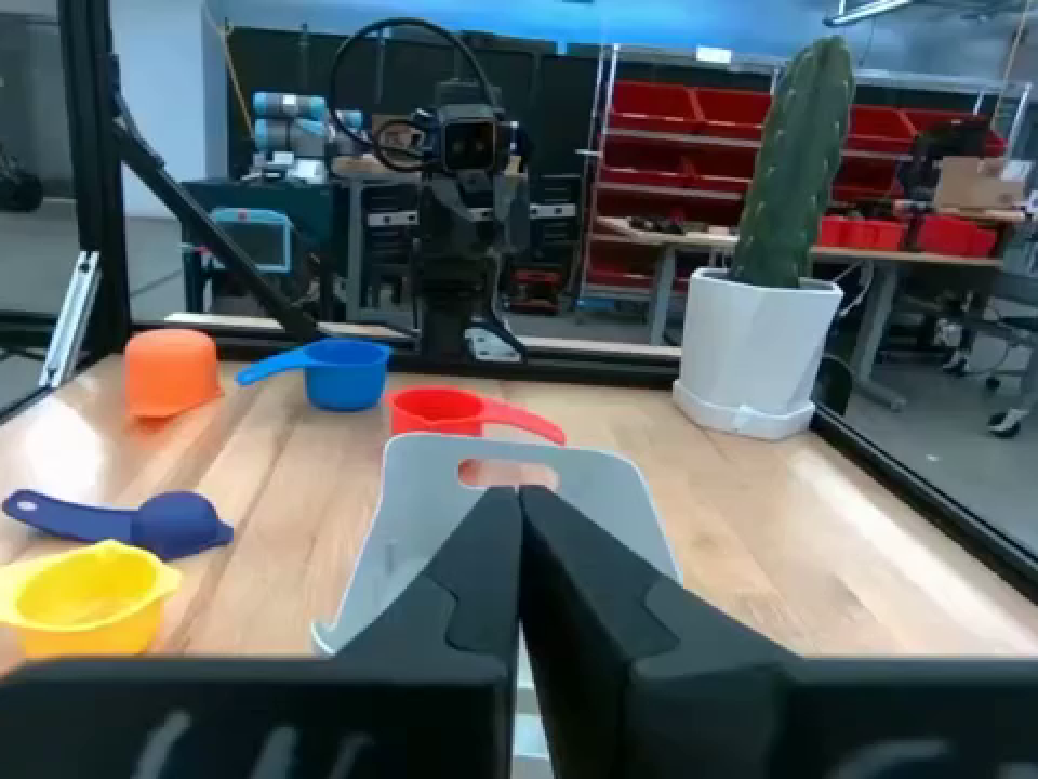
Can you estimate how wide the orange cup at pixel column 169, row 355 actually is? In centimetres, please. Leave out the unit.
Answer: 7.5
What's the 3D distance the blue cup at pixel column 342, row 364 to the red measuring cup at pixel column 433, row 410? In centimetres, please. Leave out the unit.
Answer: 10.2
